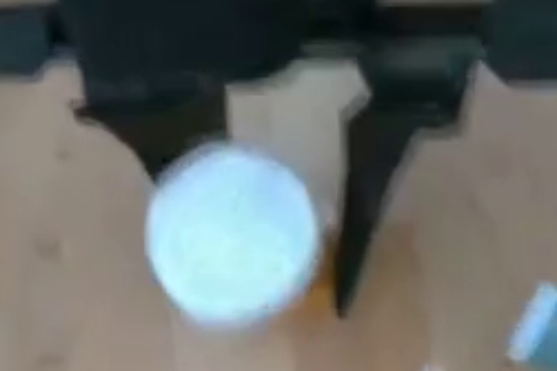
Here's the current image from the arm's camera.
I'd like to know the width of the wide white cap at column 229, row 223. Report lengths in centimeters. 4.5 cm
